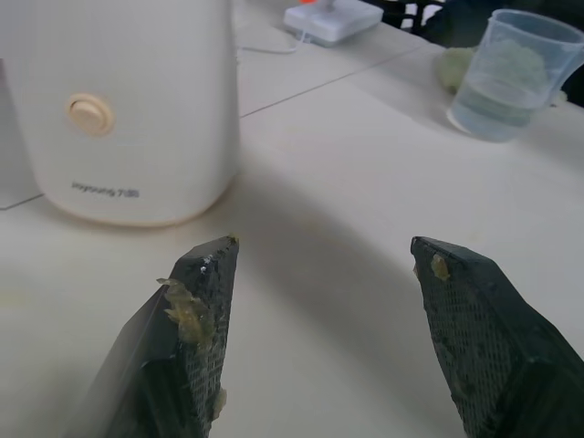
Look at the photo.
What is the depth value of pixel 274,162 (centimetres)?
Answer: Estimated at 30.3 cm.
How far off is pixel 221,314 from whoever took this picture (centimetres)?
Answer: Depth: 8.4 cm.
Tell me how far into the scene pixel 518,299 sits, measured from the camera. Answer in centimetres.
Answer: The depth is 6.7 cm.
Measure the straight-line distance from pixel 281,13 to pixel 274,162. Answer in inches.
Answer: Best guess: 16.5 in.
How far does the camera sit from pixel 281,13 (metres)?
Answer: Its depth is about 0.596 m.
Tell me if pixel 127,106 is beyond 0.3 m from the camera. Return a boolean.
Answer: False
